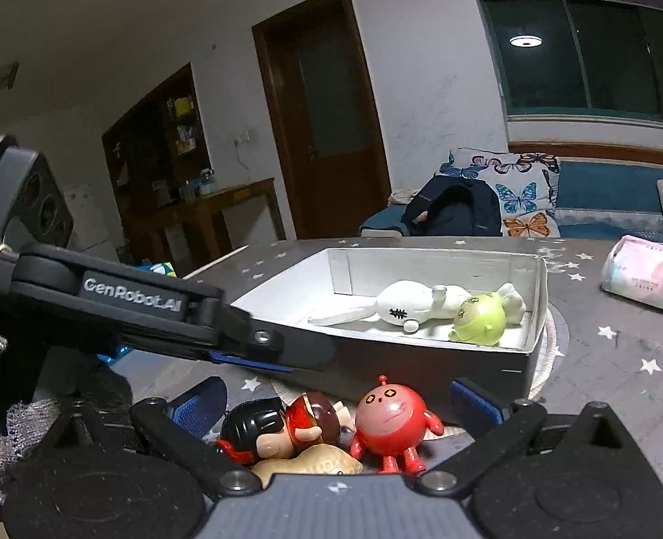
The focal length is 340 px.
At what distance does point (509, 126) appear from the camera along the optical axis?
1993 millimetres

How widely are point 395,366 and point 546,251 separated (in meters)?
0.415

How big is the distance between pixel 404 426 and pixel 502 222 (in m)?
1.484

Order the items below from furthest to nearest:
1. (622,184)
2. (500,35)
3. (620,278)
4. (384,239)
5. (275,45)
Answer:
(275,45) → (500,35) → (622,184) → (384,239) → (620,278)

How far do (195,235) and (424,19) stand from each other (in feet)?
10.924

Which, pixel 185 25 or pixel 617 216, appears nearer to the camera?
pixel 617 216

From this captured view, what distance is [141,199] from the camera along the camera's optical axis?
12.781ft

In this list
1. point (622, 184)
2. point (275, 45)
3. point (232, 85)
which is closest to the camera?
point (622, 184)

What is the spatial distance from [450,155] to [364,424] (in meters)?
1.822

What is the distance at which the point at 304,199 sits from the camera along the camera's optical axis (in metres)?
2.703

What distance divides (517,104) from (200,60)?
2.688 metres

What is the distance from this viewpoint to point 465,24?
1526 mm

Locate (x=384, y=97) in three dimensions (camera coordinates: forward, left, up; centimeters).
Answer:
(198.3, -33.2, 110.4)

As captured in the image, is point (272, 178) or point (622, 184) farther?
point (272, 178)

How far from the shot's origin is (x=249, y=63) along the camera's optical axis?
234.8 centimetres

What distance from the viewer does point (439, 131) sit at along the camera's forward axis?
1.893 metres

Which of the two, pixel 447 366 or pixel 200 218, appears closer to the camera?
pixel 447 366

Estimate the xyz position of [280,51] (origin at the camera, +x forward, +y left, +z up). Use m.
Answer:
(2.300, 0.402, 1.733)

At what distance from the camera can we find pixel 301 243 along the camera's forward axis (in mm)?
822

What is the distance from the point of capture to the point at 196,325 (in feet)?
0.353

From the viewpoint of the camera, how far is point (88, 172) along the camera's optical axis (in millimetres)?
3672

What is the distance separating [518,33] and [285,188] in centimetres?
223.6

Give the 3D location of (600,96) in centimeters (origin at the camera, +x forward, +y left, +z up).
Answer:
(169.2, -194.8, 133.5)
